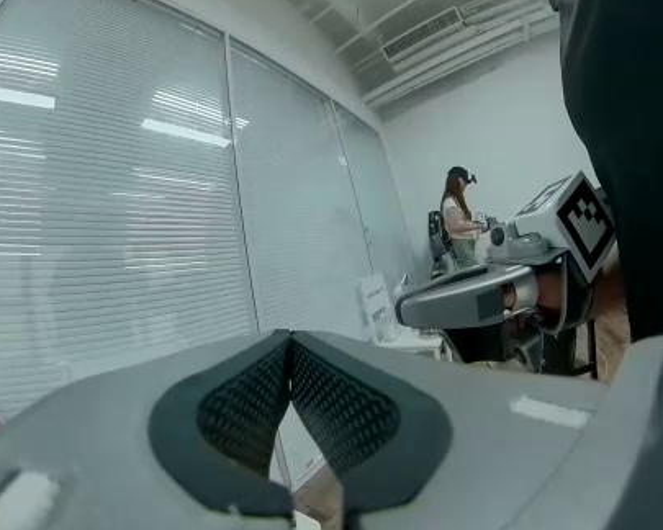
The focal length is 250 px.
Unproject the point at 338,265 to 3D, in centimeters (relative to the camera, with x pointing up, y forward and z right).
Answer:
(-0.6, 146.5, 3.9)

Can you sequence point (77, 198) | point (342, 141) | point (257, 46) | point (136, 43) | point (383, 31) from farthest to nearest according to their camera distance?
point (383, 31)
point (342, 141)
point (257, 46)
point (136, 43)
point (77, 198)

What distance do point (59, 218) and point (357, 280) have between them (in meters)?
1.511

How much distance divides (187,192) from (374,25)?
2430 mm

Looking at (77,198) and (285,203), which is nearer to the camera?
(77,198)

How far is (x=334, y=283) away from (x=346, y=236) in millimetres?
345

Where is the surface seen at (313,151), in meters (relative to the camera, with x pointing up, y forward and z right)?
(0.709, 1.431, -0.098)

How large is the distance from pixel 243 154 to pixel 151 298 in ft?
2.340

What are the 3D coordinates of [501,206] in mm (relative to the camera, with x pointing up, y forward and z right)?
(477, 2152, 1642)

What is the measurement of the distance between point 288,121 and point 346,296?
1099 millimetres

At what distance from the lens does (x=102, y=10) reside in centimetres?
37.1

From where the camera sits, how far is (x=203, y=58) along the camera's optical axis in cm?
80.3

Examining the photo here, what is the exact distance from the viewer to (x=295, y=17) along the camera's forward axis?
59.97 inches

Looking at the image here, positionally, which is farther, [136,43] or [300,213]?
[300,213]

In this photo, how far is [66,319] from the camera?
43.0 cm

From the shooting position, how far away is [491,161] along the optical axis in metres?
2.127

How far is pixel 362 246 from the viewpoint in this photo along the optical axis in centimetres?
174.2

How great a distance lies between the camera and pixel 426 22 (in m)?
1.553

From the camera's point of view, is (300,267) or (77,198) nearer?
(77,198)

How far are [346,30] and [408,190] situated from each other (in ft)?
6.215

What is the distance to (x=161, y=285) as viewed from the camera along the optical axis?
66.1 cm

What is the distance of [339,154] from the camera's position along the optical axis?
5.586 feet

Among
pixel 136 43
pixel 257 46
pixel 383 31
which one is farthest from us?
pixel 383 31
